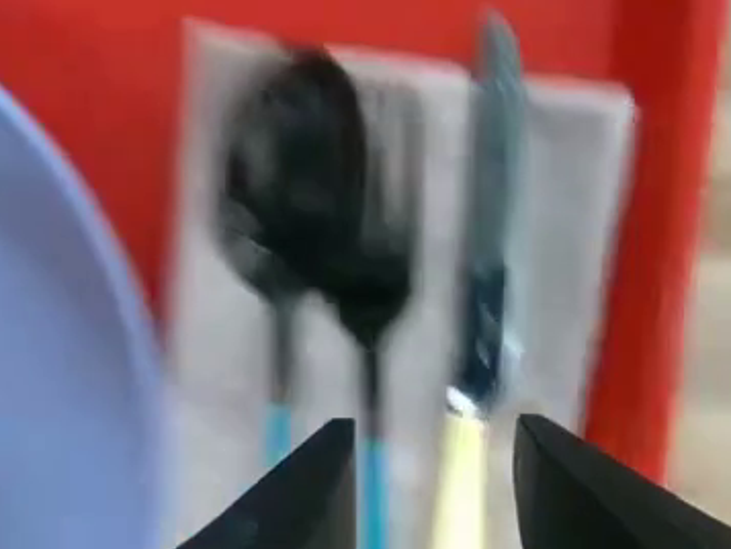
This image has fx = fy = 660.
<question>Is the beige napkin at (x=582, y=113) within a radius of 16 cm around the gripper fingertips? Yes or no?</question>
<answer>Yes.</answer>
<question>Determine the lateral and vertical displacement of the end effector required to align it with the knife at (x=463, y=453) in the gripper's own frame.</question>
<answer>Right: 0.7 in and down: 1.7 in.</answer>
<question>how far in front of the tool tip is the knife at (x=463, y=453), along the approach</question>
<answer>Approx. 2.6 in.</answer>
